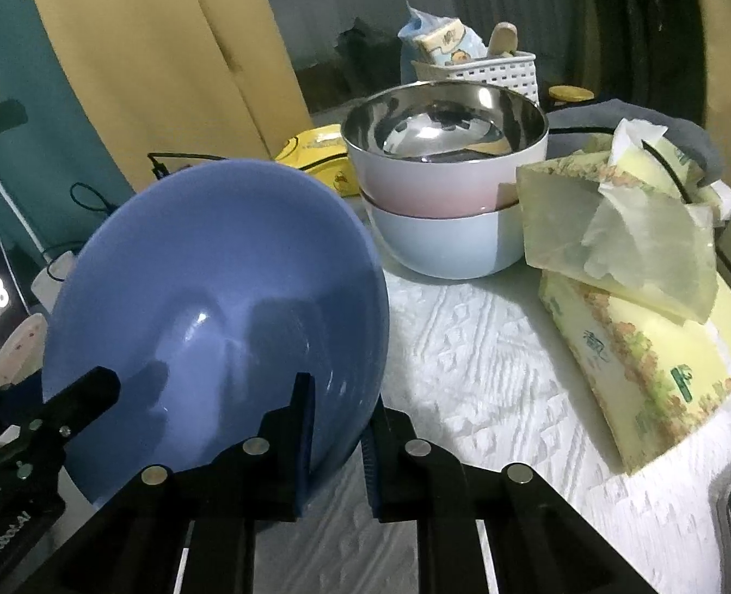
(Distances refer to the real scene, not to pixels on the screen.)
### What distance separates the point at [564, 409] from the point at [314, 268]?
Approximately 14.1 centimetres.

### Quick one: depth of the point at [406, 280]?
Approximately 22.9 centimetres.

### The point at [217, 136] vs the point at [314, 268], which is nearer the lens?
The point at [314, 268].

